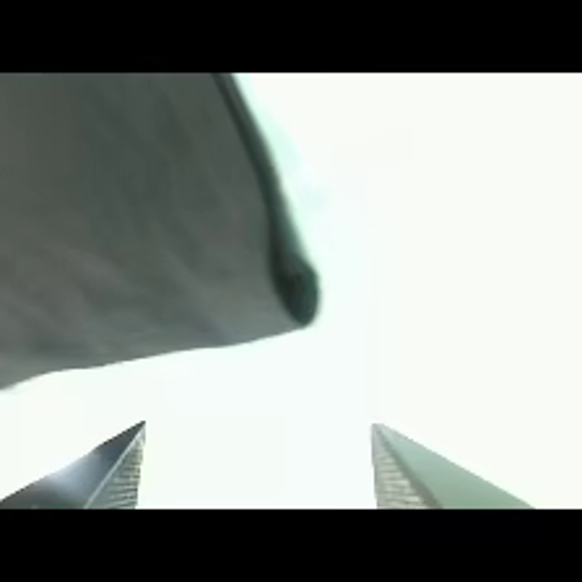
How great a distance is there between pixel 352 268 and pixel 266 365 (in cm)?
7.0

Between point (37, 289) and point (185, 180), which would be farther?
point (37, 289)

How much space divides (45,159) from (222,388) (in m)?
0.130

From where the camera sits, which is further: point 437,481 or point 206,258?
point 206,258

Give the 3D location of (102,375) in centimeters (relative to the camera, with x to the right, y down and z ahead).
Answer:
(-8.5, 3.0, 33.8)

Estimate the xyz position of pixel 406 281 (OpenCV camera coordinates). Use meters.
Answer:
(0.052, -0.014, 0.202)

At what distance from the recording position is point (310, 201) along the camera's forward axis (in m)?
0.203

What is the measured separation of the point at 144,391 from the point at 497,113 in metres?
0.227

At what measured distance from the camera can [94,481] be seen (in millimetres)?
147

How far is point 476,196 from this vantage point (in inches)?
6.88

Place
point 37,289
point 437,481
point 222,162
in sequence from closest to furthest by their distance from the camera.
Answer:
point 437,481, point 222,162, point 37,289

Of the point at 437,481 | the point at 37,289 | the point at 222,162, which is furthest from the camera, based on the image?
the point at 37,289

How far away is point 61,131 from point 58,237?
56 millimetres

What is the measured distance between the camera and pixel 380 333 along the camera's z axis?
0.220m

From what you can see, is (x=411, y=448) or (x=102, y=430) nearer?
(x=411, y=448)

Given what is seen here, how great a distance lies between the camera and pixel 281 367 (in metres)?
0.258

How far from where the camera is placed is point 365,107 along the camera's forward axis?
0.576 ft

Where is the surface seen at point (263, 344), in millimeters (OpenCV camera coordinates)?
(5, 9, 255)

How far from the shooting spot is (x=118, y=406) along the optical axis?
0.349 meters

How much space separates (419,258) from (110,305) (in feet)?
0.518

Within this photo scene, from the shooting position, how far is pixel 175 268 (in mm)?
254

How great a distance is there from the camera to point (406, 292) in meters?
0.205

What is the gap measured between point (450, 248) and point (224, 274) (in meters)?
0.092
